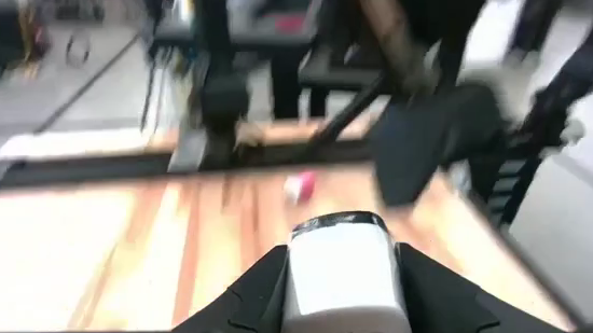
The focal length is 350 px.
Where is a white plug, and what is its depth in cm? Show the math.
Position in the image: (346, 324)
Edges: (285, 305), (401, 290)
Apparent size = √((401 - 285)² + (305 - 290)²) = 117 px
Real size ≈ 2.6 cm
Distance = focal length · real size / apparent size = 350 · 2.6 / 117 = 7.8 cm
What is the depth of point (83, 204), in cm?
50.6
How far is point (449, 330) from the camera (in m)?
0.068
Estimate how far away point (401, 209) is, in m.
0.122
